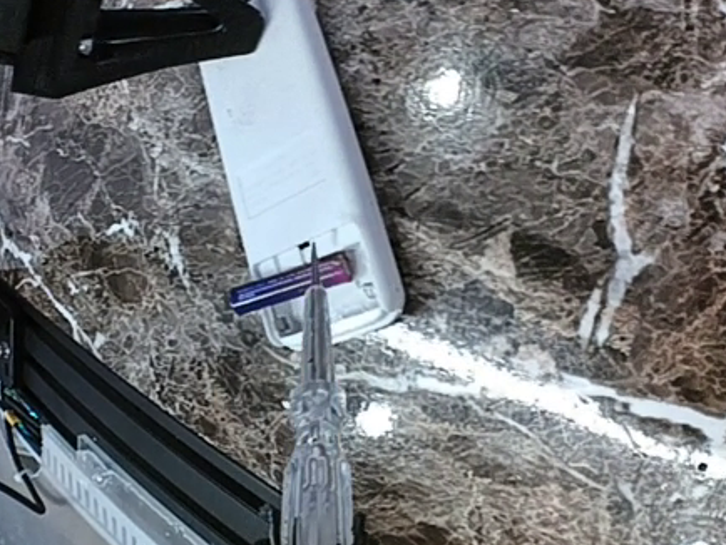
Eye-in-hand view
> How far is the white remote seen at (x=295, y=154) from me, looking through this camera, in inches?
7.6 inches
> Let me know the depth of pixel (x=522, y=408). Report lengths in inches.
6.8 inches
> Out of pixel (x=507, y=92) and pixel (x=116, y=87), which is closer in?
Pixel (x=507, y=92)
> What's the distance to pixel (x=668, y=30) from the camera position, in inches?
5.4 inches
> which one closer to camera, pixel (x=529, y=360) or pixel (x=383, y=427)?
Pixel (x=529, y=360)
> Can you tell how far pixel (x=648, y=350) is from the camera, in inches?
5.9 inches
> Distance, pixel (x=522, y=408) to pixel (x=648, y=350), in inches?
1.7 inches
